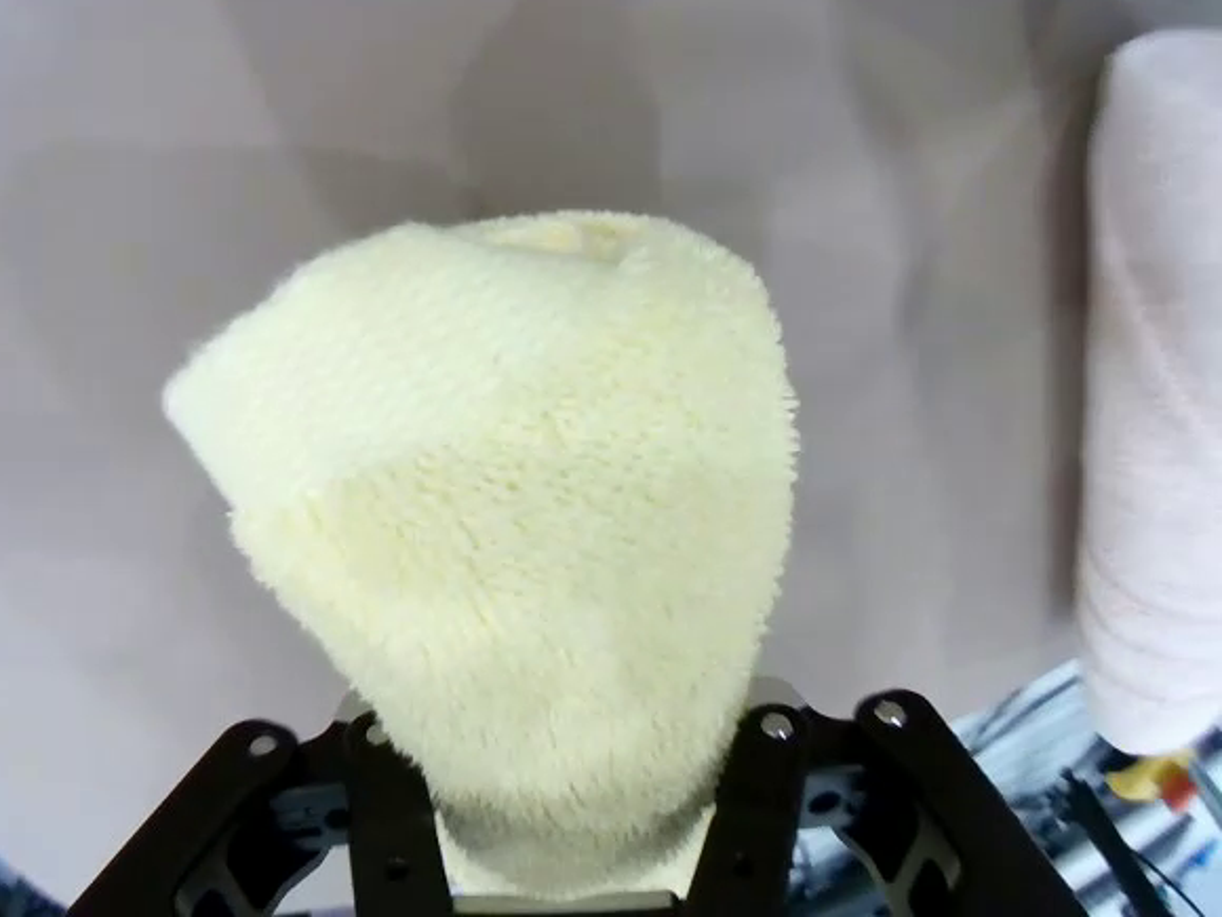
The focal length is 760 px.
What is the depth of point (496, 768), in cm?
9.6
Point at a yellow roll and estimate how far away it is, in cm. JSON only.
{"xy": [508, 540], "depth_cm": 9.2}
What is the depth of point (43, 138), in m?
0.130
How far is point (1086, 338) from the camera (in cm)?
17.6
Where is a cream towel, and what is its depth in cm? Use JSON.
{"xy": [1159, 435], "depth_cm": 13.6}
